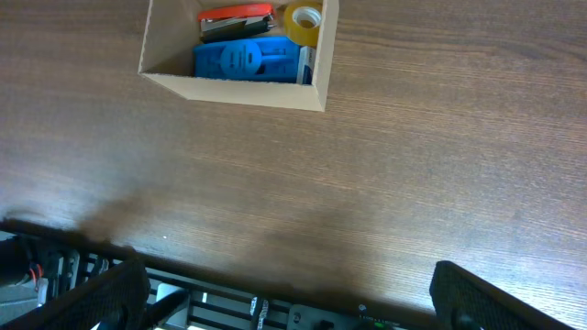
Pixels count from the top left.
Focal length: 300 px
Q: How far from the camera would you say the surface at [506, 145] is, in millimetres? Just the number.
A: 331
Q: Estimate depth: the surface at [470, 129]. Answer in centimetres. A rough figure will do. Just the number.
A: 34
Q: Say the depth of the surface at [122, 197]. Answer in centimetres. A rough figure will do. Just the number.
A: 43
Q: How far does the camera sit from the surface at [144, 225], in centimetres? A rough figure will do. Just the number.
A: 42
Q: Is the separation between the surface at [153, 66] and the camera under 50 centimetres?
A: Yes
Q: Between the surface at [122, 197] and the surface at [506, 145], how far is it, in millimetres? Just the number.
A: 500
